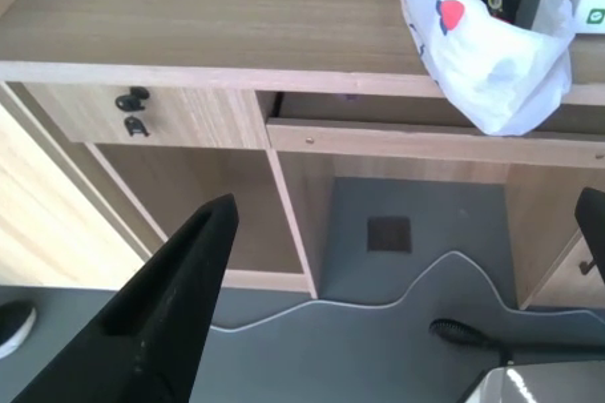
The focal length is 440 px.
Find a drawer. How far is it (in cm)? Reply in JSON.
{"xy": [192, 117], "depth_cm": 53.1}
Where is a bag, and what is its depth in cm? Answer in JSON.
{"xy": [499, 64], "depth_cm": 35.4}
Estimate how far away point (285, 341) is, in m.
0.967
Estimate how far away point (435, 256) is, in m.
1.063
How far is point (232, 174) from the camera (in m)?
1.065
